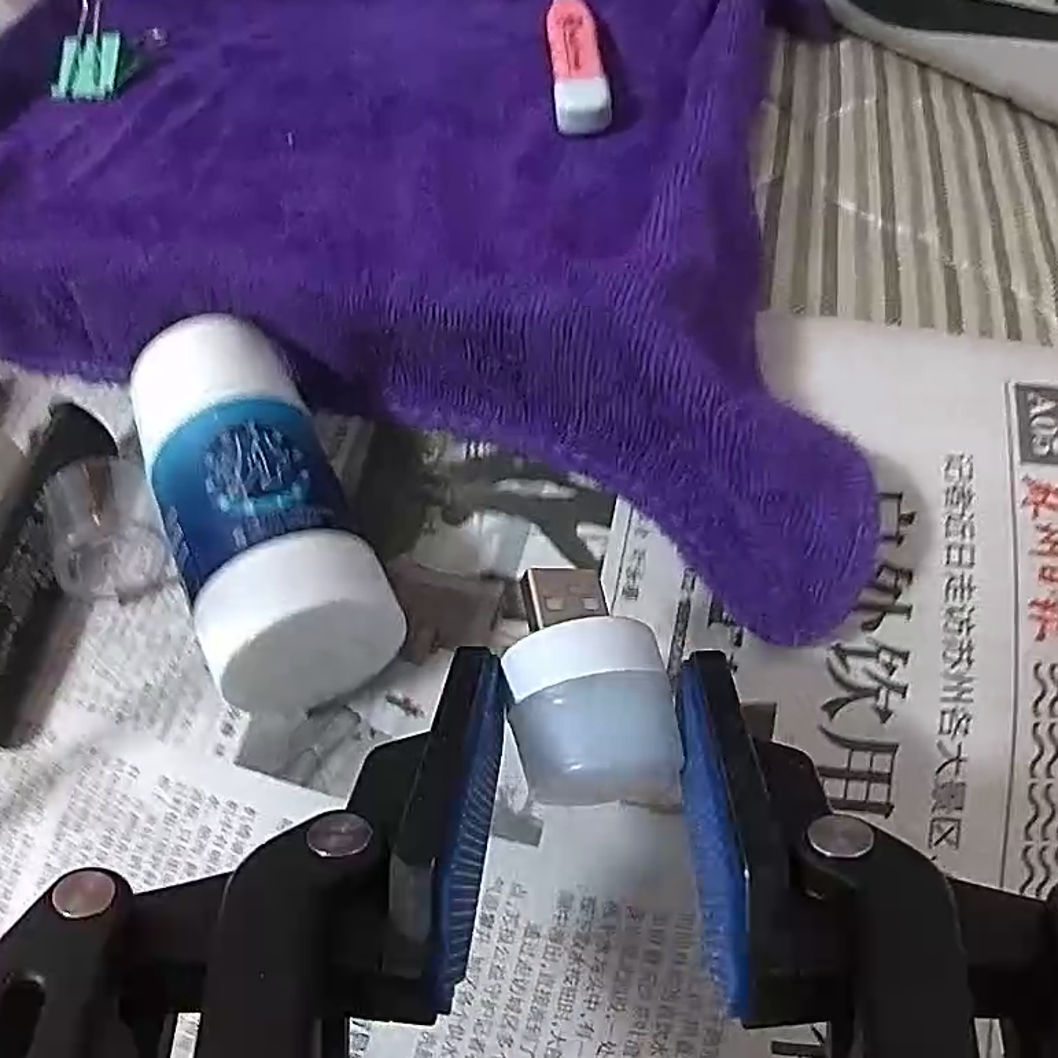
With y growing downward, would a filter keeping objects whose y is greater than the y of the blue-and-white bottle at (251, 489) keep the pink eraser?

no

To stack the blue-and-white bottle at (251, 489) on top of the pink eraser, which way across the picture must the blue-and-white bottle at (251, 489) be moved, left or right?

right

If the image is rotated 180 degrees, which side of the blue-and-white bottle at (251, 489) does the pink eraser end up on: left or right?

left

Suppose we store range-from-camera for the pink eraser and the blue-and-white bottle at (251, 489). Which gets the maximum of the two ranges, the blue-and-white bottle at (251, 489) or the pink eraser?

the pink eraser

